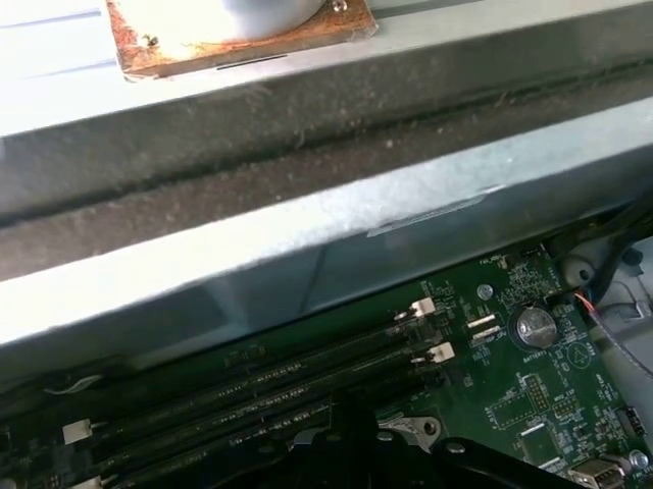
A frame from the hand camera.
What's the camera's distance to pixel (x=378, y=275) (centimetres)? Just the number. 16.0
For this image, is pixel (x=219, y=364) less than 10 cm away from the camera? No
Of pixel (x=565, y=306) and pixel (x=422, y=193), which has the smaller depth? pixel (x=422, y=193)
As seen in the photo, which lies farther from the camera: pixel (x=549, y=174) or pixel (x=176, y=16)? pixel (x=176, y=16)
